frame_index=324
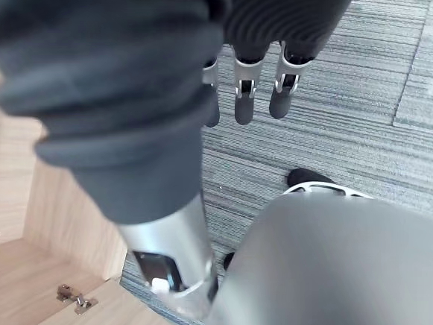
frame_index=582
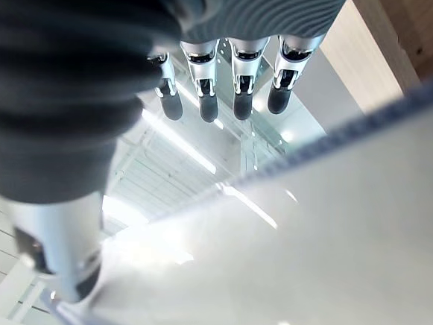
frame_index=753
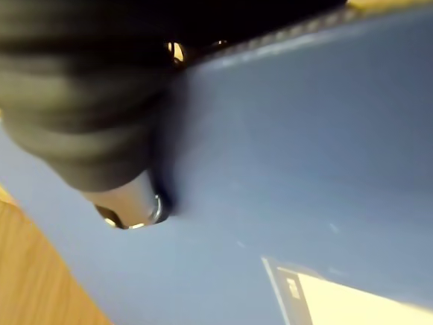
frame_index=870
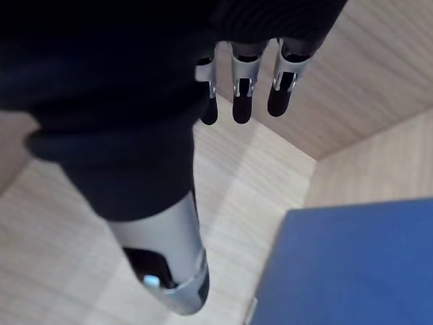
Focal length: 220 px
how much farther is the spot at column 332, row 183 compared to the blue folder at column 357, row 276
Approx. 164 mm.
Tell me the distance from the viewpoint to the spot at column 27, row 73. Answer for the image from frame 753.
Approx. 48 mm.
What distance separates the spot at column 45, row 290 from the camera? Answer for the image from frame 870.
Approx. 271 mm.
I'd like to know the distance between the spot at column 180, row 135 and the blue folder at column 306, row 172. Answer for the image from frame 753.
Approx. 37 mm.
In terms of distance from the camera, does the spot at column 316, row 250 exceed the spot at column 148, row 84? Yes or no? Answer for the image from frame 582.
Yes.
